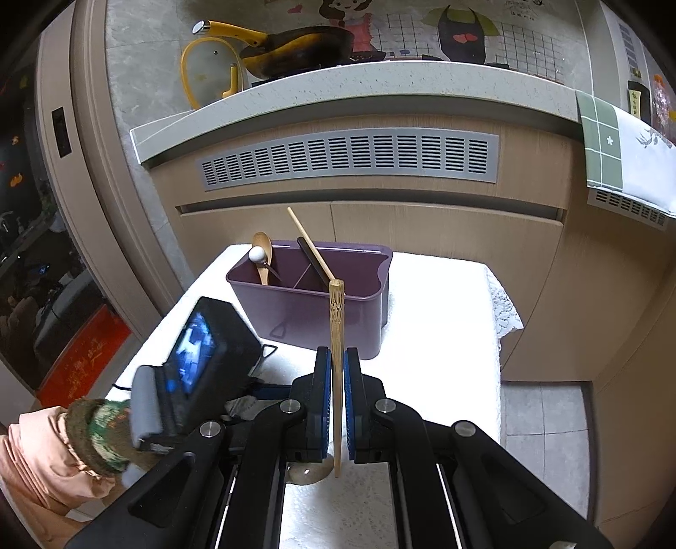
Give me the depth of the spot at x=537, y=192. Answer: ~0.312 m
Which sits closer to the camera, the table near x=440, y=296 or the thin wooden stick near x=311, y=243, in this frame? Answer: the thin wooden stick
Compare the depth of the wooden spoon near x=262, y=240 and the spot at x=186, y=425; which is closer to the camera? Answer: the spot at x=186, y=425
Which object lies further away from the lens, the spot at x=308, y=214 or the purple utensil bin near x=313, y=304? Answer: the spot at x=308, y=214
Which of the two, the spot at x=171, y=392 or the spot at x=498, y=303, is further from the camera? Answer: the spot at x=498, y=303
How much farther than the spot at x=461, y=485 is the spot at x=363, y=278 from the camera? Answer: ~0.272 m
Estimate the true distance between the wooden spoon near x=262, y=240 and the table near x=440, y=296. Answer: ~0.268 m
